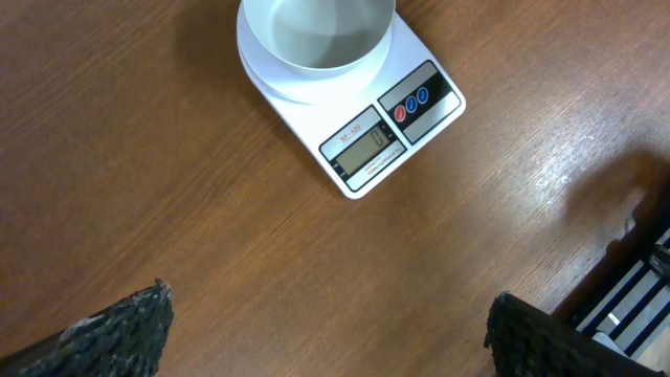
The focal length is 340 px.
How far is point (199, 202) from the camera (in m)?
0.329
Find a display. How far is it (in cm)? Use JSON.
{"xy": [373, 141], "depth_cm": 32.4}
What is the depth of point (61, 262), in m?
0.318
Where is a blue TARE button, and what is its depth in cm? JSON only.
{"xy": [422, 94], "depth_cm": 32.9}
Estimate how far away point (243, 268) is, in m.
0.325
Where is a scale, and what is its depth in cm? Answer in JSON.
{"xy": [363, 115], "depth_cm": 32.2}
